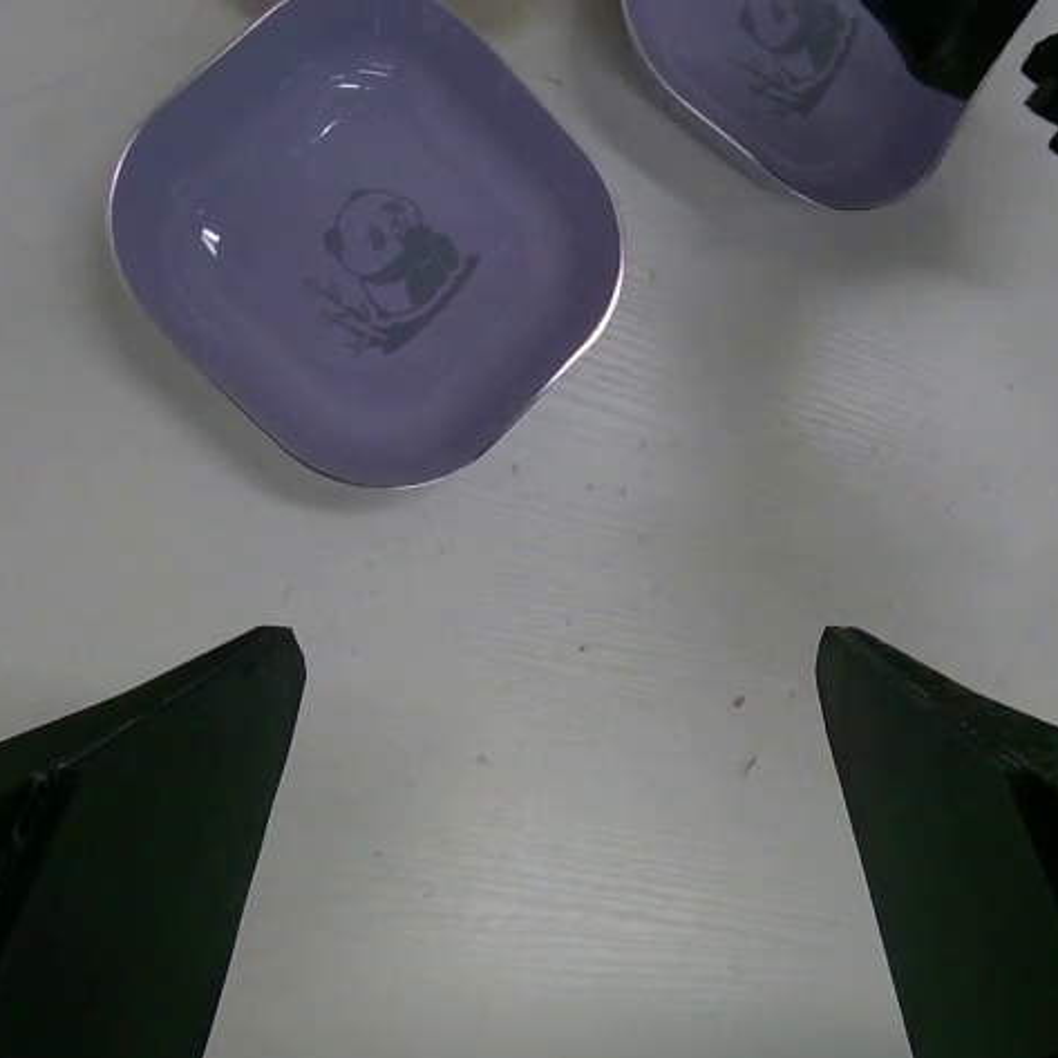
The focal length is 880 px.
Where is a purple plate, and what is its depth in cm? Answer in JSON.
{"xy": [356, 222], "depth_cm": 30.7}
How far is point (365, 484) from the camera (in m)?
0.282
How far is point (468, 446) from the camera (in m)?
0.298
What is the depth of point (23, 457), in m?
0.284
